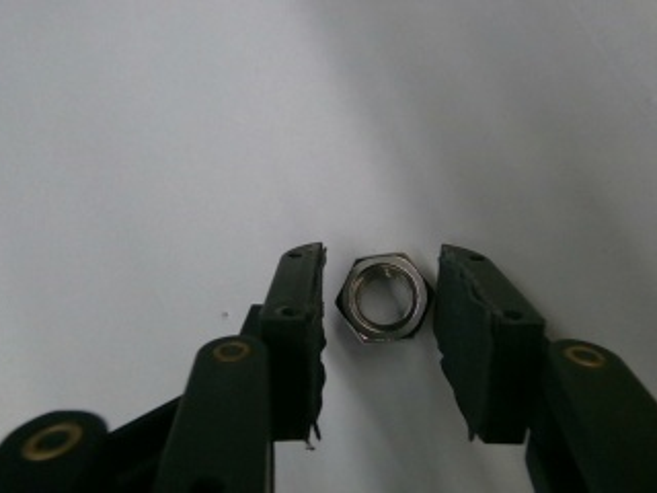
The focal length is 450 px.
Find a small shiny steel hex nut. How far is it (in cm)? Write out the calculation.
Position in the image: (393, 266)
Edge pixels: (355, 261), (412, 334)
Apparent span = √((412 − 355)² + (334 − 261)²) = 93 px
Real span ≈ 2.3 cm
Distance = focal length × real span / apparent span = 450 × 2.3 / 93 = 11.1 cm
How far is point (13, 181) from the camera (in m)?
0.139
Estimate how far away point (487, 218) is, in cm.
11.8
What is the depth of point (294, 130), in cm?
13.0
